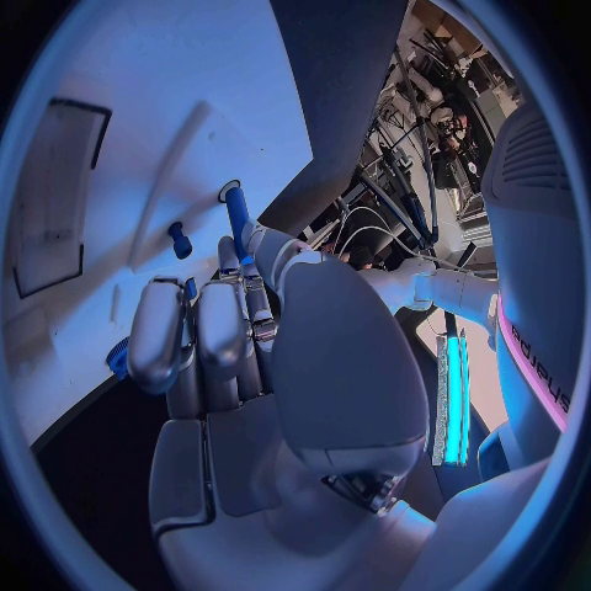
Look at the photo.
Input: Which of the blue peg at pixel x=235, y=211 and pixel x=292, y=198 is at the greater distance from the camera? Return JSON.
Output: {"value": "pixel x=292, y=198"}
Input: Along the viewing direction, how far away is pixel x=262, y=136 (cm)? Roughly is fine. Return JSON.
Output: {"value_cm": 11}
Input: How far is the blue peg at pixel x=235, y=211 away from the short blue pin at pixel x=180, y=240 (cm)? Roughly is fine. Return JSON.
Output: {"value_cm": 5}
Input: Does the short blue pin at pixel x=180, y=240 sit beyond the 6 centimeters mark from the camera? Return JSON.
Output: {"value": true}
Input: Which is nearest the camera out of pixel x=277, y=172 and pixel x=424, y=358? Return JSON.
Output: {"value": "pixel x=277, y=172"}
